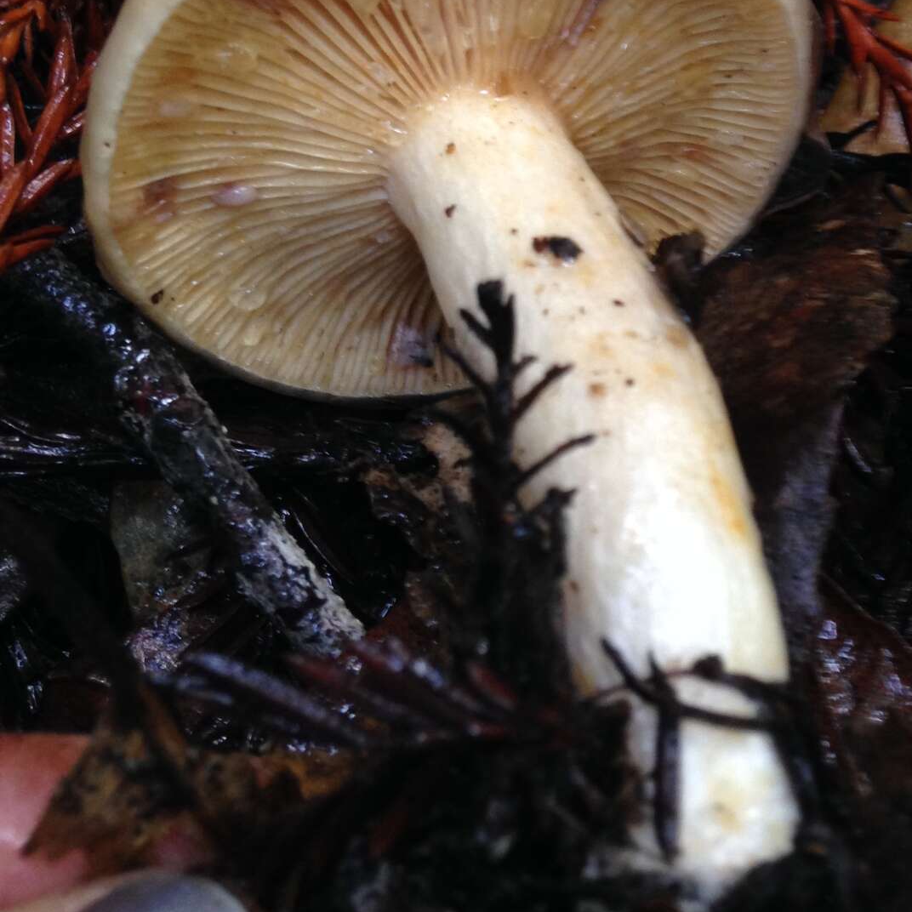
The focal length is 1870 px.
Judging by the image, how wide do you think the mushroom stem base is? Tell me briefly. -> Probably around 0.016 metres.
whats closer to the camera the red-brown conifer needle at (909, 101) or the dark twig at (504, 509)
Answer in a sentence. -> That would be the dark twig.
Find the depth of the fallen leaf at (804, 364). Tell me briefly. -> Approximately 0.162 metres.
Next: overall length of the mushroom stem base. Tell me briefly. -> About 0.066 metres.
